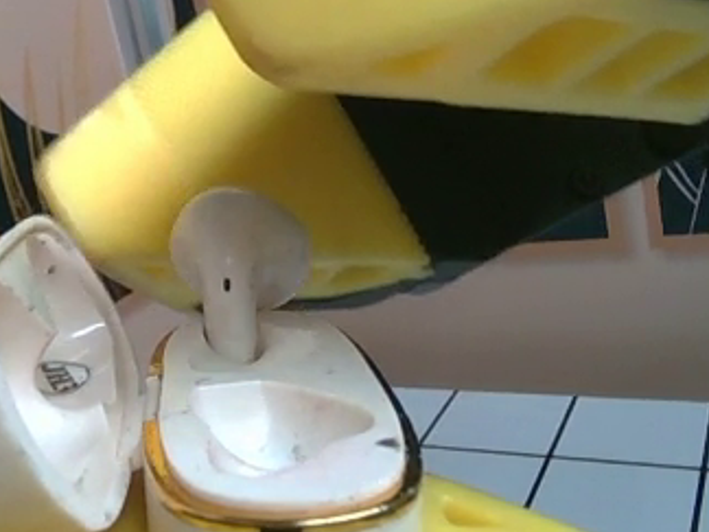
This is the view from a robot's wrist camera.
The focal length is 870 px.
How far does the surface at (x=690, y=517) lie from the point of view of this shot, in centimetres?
I'd say 55.9 cm.
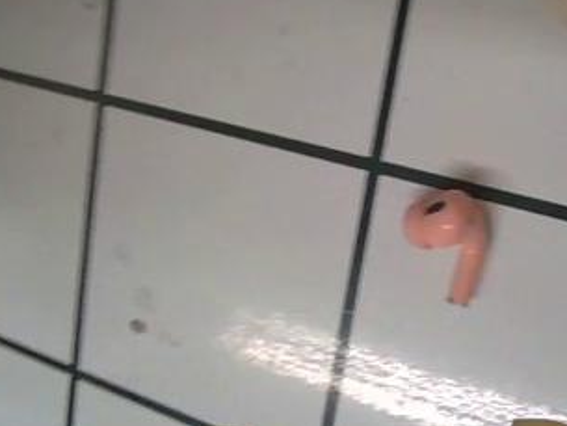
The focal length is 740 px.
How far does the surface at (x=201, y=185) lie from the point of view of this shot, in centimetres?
I'd say 23.7 cm.
